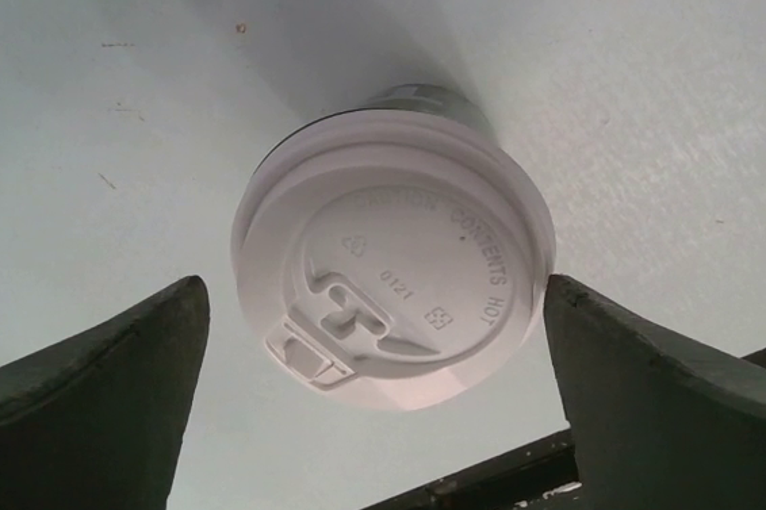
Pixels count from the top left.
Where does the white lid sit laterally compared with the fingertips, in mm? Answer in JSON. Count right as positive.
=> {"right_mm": 4}
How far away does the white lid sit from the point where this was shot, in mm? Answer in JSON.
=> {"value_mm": 146}
